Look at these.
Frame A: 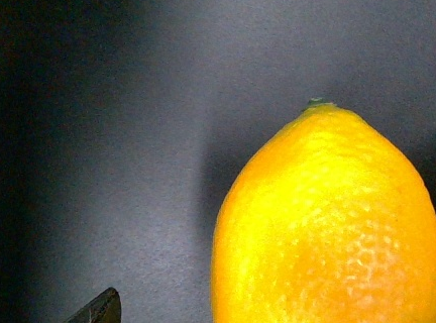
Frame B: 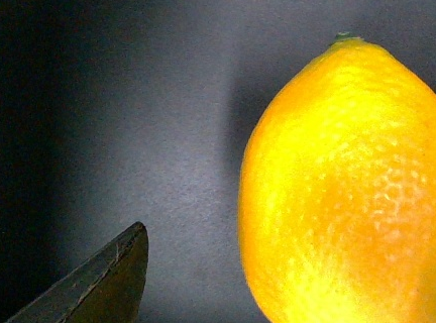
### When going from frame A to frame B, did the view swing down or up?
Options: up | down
down

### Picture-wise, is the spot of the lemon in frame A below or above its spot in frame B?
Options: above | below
below

